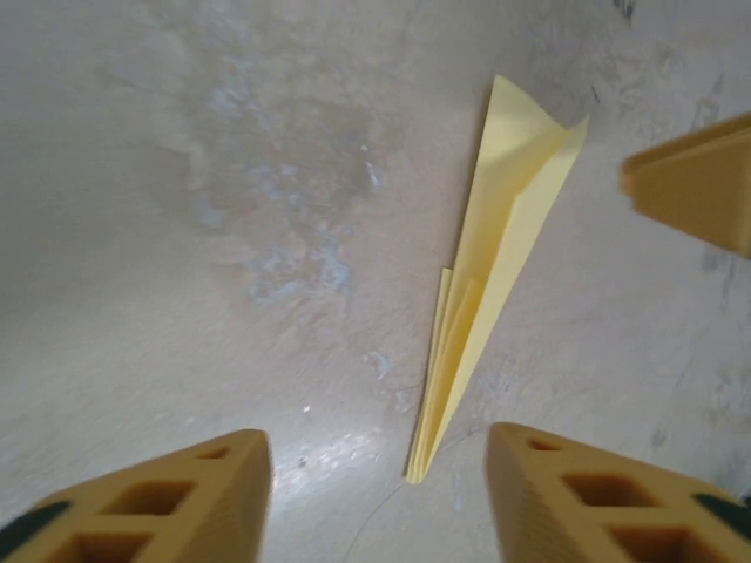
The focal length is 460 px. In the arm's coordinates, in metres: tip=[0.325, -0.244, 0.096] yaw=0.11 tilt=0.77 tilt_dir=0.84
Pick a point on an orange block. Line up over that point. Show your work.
Orange block: at (698, 188)
Going straight down, the gripper lands at: (238, 380)
Gap right in the image: about 0.103 m
Gap up in the image: about 0.063 m
Image right, in the arm's axes = (cos(yaw), sin(yaw)) = (cos(0.11), sin(0.11)) = (0.994, 0.110)
Image up, in the arm's axes = (-sin(yaw), cos(yaw)) = (-0.110, 0.994)
Move = gap right * image right + gap up * image up = 0.103 * (0.994, 0.110) + 0.063 * (-0.110, 0.994) = (0.095, 0.074) m
New position = tip + move = (0.325, -0.244) + (0.095, 0.074) = (0.420, -0.170) m
Length of the move = sqrt(0.095^2 + 0.074^2) = 0.120 m
Already lined up (within 0.02 m)? 0.120 >= 0.02, so no
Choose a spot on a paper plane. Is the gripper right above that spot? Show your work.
Paper plane: at (493, 270)
Going straight down, the gripper lands at: (238, 380)
Gap right in the image: about 0.129 m
Gap up in the image: about 0.043 m
Image right, in the arm's axes = (cos(yaw), sin(yaw)) = (cos(0.11), sin(0.11)) = (0.994, 0.110)
Image up, in the arm's axes = (-sin(yaw), cos(yaw)) = (-0.110, 0.994)
Move = gap right * image right + gap up * image up = 0.129 * (0.994, 0.110) + 0.043 * (-0.110, 0.994) = (0.123, 0.057) m
New position = tip + move = (0.325, -0.244) + (0.123, 0.057) = (0.448, -0.187) m
Length of the move = sqrt(0.123^2 + 0.057^2) = 0.136 m
Lined up (within 0.02 m)? 0.136 >= 0.02, so no
